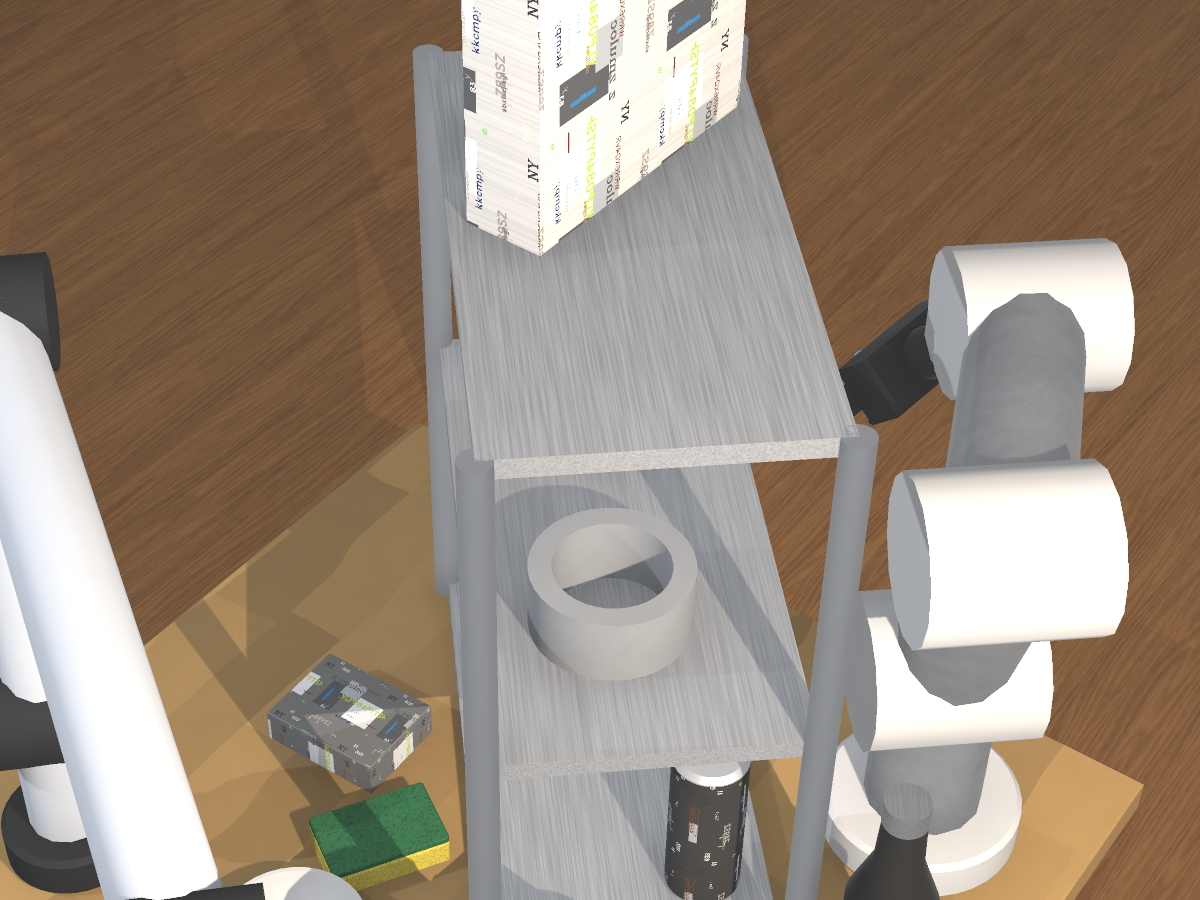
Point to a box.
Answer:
[350, 722]

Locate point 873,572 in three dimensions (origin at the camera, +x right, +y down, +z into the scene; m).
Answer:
(0.339, 0.152, 2.717)

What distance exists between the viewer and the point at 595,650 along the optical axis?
1.341m

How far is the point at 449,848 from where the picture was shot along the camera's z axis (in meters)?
1.562

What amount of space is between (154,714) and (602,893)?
0.478 metres

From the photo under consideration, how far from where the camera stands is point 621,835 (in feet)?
5.157

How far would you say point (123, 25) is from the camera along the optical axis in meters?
3.676

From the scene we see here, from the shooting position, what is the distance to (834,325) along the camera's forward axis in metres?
3.093

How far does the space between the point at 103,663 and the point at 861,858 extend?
0.617 metres

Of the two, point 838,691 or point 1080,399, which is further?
point 1080,399

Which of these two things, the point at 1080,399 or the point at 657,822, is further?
the point at 657,822

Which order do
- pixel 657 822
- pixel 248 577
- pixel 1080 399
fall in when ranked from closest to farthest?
pixel 1080 399 → pixel 657 822 → pixel 248 577

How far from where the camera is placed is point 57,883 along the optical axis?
5.015 ft

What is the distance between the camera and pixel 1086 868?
1578mm

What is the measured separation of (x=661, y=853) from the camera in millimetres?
1560

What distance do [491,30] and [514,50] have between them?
1.7 cm

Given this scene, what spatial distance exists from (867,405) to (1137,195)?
1798 mm

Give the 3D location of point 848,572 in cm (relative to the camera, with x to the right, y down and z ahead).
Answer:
(13.8, 6.8, 121.7)
